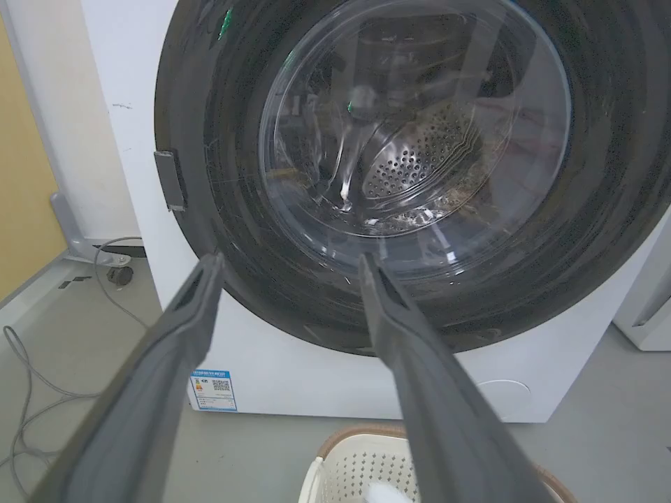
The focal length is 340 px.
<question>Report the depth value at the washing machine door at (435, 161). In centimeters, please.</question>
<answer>40.5</answer>
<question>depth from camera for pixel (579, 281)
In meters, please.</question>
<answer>0.383</answer>
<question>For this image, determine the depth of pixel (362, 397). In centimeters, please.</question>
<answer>55.2</answer>
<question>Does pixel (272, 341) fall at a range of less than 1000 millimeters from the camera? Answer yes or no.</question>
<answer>Yes.</answer>
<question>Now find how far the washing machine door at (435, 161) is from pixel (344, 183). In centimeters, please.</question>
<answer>10.6</answer>
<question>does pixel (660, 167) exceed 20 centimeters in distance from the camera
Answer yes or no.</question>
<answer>Yes.</answer>
